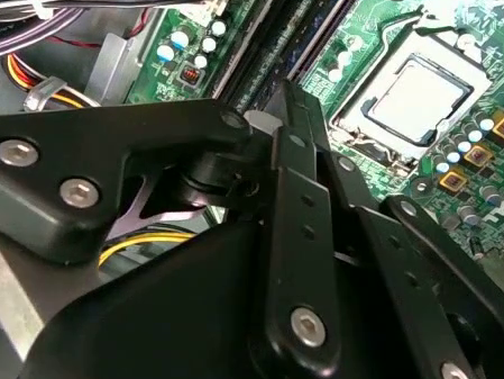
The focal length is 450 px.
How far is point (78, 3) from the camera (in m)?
0.144
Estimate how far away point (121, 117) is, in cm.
9.6
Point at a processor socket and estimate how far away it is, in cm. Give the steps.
Position in the image: (423, 86)
Edge pixels: (363, 152), (455, 48)
Apparent size = √((455 − 363)² + (152 − 48)²) = 139 px
True size ≈ 6.5 cm
Depth = focal length × true size / apparent size = 450 × 6.5 / 139 = 21.0 cm
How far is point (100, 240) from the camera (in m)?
0.074
